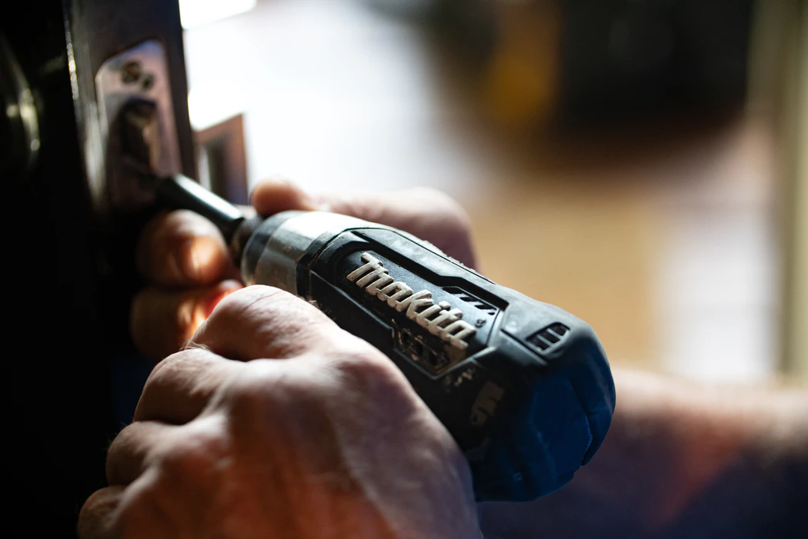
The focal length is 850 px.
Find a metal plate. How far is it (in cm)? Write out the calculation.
Position in the image: (115, 97)
Edges: (132, 208), (138, 45)
Span in pixels = sqrt((138 - 132)**2 + (208 - 45)**2) = 163 px
Real span ~ 6.5 cm
Depth = focal length * real span / span in pixels = 850 * 6.5 / 163 = 33.9 cm
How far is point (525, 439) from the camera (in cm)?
20.9
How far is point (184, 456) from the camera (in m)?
0.206
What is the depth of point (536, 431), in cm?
21.0
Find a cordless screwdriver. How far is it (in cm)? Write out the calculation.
Position in the image: (438, 337)
Edges: (163, 178), (599, 443)
Span in pixels = sqrt((599 - 163)**2 + (443 - 178)**2) = 510 px
Real span ~ 13.5 cm
Depth = focal length * real span / span in pixels = 850 * 13.5 / 510 = 22.5 cm
